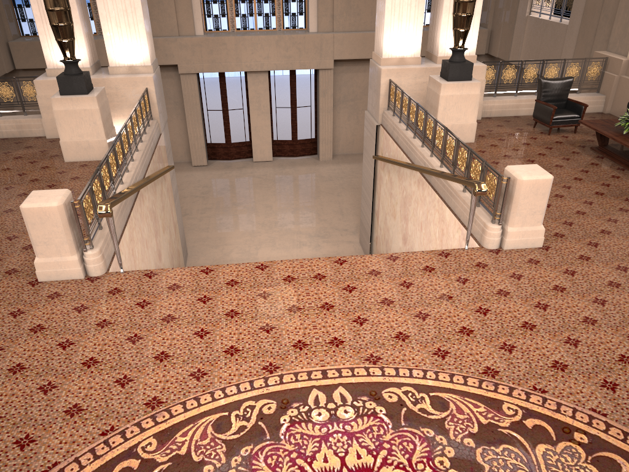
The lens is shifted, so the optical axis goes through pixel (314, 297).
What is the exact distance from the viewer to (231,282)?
5388mm

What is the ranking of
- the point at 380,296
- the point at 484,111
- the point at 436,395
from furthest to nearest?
the point at 484,111, the point at 380,296, the point at 436,395

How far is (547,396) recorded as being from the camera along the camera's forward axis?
402 centimetres

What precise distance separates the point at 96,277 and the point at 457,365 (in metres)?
3.63

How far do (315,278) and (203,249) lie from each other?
24.2 feet

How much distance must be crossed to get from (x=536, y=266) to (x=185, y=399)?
3777 mm

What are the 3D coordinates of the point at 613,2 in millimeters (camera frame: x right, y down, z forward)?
(5909, -5838, 10701)

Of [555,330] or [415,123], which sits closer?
[555,330]

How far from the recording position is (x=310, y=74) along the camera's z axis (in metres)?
16.3

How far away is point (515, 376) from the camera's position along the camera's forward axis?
4.19m

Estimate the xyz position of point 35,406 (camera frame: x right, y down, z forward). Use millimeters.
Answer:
(-2037, 792, 3957)

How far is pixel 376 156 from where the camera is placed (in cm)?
958

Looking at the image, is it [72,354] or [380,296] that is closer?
[72,354]

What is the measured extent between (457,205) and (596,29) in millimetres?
7706

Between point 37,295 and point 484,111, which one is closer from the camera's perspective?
point 37,295

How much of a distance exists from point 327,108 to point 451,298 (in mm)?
12705

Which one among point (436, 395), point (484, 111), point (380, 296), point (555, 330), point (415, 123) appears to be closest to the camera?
point (436, 395)

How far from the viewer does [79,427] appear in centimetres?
378

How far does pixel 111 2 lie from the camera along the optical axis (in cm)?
875

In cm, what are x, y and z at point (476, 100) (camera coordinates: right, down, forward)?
(261, -319, 873)

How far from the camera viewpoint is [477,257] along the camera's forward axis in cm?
578

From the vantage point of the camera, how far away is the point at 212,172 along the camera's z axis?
16.5m

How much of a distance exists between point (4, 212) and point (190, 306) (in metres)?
3.50
